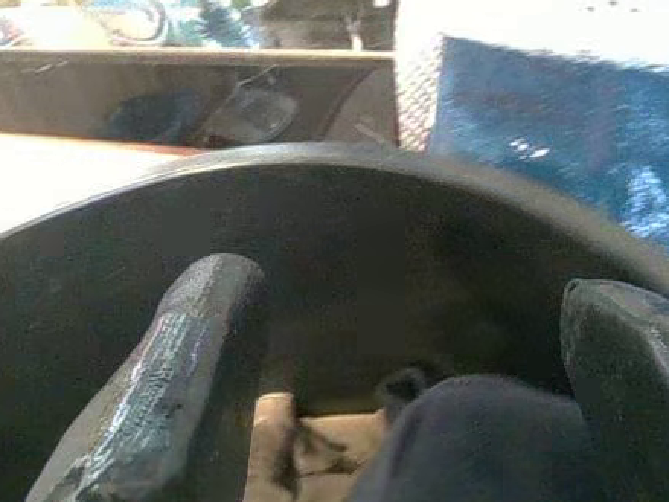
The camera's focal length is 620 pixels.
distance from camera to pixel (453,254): 20 centimeters
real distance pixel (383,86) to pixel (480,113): 14 centimeters
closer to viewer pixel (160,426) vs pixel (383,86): Pixel (160,426)
